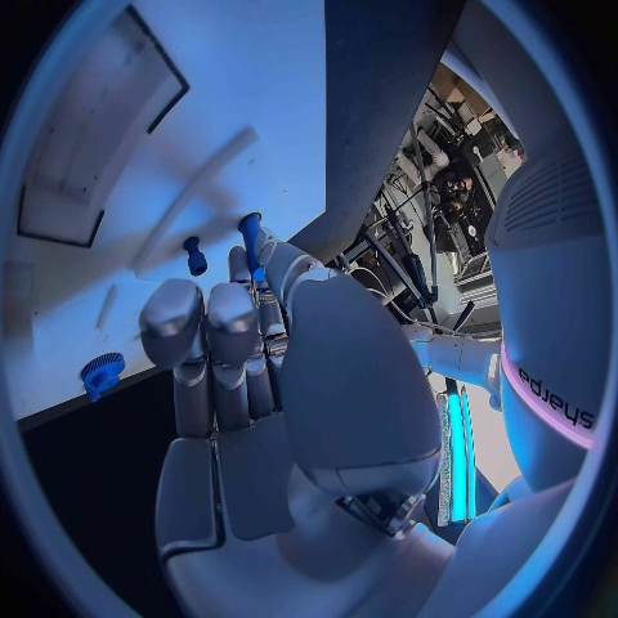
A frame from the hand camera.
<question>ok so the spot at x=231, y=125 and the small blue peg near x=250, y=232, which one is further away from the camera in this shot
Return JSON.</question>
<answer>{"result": "small blue peg near x=250, y=232"}</answer>
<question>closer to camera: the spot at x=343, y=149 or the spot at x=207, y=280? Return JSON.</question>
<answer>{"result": "spot at x=343, y=149"}</answer>
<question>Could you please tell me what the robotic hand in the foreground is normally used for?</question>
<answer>Grasping and handling objects</answer>
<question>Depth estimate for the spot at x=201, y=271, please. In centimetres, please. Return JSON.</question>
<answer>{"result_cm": 10.6}</answer>
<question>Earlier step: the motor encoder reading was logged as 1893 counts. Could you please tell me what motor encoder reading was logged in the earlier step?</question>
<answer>The motor encoder reading was logged as 1893 counts.</answer>
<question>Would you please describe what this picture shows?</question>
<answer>A grey robotic hand reaches towards small blue parts on a pale work surface, with a cluttered room visible in the background.</answer>
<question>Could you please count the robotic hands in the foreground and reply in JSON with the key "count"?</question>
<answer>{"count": 1}</answer>
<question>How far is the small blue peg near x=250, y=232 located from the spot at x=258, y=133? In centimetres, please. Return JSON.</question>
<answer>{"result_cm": 5.9}</answer>
